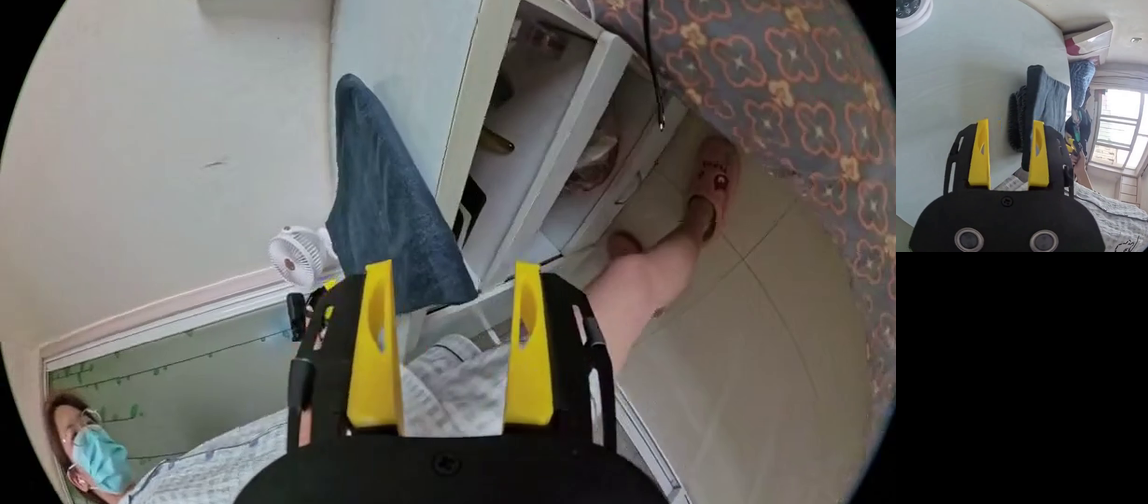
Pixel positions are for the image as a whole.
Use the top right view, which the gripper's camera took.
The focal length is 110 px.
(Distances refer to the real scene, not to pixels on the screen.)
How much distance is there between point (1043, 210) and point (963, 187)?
50 mm

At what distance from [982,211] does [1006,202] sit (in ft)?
0.048

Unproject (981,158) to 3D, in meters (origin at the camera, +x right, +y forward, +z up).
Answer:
(-0.030, 0.074, -0.025)

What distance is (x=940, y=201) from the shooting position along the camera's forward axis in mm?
39

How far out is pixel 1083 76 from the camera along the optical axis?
3.109 feet

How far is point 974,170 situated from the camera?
0.065m

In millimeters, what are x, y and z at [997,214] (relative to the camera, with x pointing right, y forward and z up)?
(-11, 41, -45)

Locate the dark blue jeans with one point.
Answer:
(1049, 105)

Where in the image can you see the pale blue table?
(942,79)

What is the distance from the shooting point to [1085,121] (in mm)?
1019

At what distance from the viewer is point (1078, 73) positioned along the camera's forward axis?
37.91 inches

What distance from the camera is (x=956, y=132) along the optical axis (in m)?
0.136

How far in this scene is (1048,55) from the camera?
322 mm

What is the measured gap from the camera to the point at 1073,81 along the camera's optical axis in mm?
1018

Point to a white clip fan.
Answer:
(904, 4)
